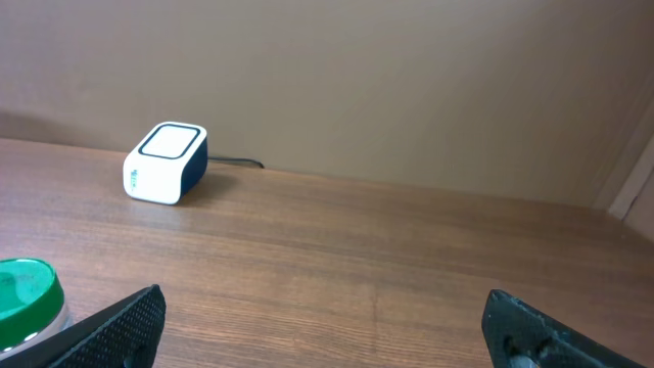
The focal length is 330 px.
gripper to the green bottle cap: go left or go right? Tell me briefly. -> Left, no doubt.
How far ahead of the fingertips, in the direction they point, is the green bottle cap? Tell me briefly. -> Looks like 9.4 cm.
